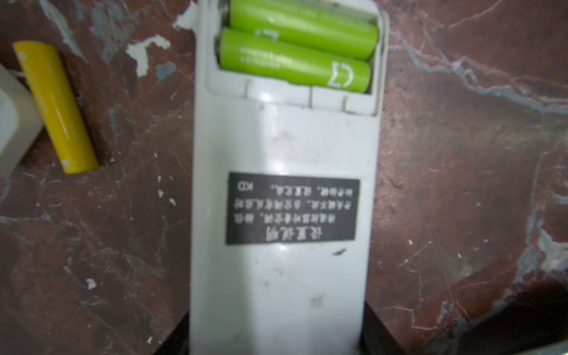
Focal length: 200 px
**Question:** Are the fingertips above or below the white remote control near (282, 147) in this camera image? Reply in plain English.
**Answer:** The fingertips appear below the white remote control near (282, 147) in the camera image.

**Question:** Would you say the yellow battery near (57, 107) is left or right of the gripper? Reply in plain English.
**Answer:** The yellow battery near (57, 107) is positioned to the gripper's left.

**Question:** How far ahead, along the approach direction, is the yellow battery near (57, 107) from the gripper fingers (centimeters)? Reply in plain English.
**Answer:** For the fingertips to be even with the yellow battery near (57, 107), the arm must advance 1.6 cm.

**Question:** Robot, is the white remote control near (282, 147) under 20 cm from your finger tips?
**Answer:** yes

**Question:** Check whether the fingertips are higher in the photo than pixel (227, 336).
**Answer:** Yes.

